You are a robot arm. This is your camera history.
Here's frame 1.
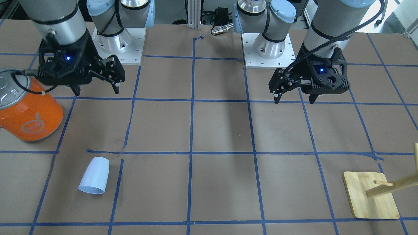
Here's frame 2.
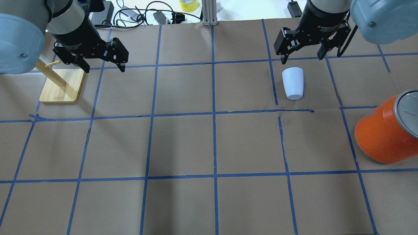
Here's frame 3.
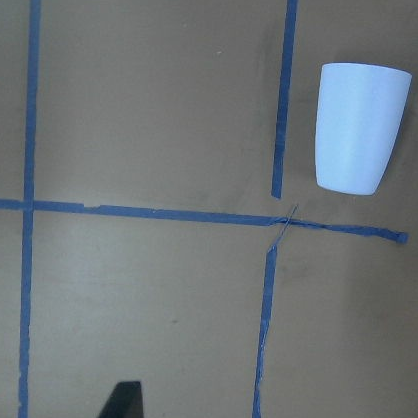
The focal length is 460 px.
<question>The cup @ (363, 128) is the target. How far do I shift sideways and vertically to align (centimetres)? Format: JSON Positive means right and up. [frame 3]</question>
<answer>{"right_cm": 8.6, "up_cm": 11.3}</answer>
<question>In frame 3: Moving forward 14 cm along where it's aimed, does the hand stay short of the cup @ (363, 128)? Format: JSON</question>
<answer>{"estimate": true}</answer>
